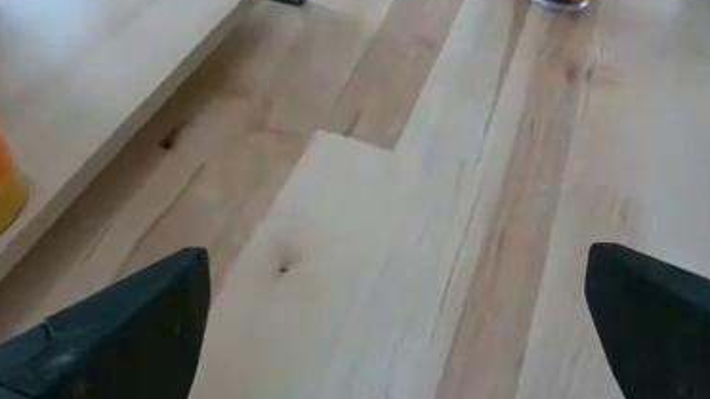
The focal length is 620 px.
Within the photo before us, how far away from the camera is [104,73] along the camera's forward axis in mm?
295

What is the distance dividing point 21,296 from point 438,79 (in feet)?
0.815

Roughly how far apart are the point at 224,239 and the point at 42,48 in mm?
136

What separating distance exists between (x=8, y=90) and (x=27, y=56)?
0.026 m

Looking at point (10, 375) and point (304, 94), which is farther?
point (304, 94)

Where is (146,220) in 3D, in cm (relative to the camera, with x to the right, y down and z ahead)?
(-10.1, 1.0, 29.6)

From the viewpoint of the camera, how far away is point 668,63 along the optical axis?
1.265 ft

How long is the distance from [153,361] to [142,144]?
0.264 metres

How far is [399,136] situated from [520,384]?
14.3 cm

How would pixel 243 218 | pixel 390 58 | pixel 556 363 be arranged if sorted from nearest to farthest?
pixel 556 363, pixel 243 218, pixel 390 58

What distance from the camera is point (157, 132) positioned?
333mm

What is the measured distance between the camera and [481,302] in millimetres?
277

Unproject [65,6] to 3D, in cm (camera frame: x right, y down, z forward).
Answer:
(-15.8, -10.6, 32.6)

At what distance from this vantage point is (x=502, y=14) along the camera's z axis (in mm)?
411

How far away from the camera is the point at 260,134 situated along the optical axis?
0.335 metres

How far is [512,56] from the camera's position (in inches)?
15.13

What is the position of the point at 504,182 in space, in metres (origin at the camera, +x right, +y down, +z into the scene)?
(0.077, -0.009, 0.321)

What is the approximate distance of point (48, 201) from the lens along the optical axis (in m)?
0.247

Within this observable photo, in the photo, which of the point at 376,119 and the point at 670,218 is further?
the point at 376,119

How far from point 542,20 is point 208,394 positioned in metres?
0.314

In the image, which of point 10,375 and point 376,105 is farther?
point 376,105

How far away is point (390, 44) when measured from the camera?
1.269 feet

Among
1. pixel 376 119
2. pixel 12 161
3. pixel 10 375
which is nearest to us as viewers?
pixel 10 375
